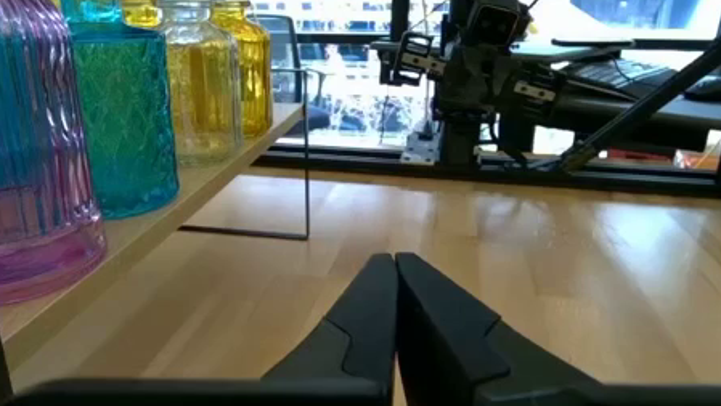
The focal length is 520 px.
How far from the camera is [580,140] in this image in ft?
2.502

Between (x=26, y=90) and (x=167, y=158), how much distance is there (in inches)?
3.47

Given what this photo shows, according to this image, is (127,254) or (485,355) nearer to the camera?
(485,355)

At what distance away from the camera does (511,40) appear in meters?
0.553

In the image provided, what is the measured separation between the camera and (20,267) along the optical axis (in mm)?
197

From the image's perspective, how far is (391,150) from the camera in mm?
813

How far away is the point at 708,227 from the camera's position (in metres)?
0.617

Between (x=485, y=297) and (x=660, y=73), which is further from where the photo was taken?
(x=660, y=73)

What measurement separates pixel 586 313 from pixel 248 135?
31.7cm

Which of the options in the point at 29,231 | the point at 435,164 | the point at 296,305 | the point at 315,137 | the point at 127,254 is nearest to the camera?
the point at 29,231

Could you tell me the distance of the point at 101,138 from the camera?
0.824 ft

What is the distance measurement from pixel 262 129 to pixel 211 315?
160mm

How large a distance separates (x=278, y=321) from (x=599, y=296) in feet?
0.925

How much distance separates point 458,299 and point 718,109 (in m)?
1.037

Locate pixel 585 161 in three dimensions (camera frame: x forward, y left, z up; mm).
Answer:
(730, -312, 58)

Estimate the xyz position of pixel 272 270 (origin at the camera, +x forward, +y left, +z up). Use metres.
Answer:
(0.499, 0.085, -0.064)

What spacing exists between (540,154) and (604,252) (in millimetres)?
270

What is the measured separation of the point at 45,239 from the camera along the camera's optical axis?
0.204m

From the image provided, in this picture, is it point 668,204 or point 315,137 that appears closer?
point 668,204

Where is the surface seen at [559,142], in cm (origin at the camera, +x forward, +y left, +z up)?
(80.0, -30.3, 9.4)

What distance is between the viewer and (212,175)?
0.316 metres

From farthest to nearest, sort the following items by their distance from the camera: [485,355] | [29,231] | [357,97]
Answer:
[357,97] > [29,231] > [485,355]

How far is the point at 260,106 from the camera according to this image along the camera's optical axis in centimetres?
43.3
